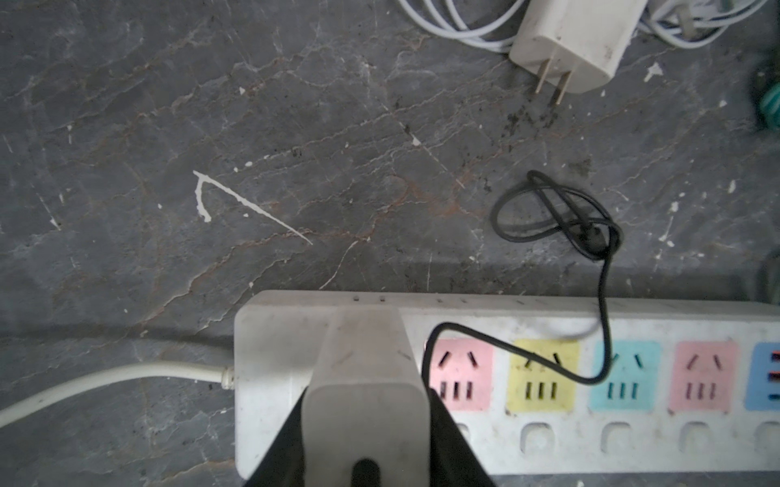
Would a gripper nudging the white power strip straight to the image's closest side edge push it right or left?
right
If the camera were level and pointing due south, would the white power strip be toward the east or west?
west
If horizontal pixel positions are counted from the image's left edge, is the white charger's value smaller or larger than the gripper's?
larger
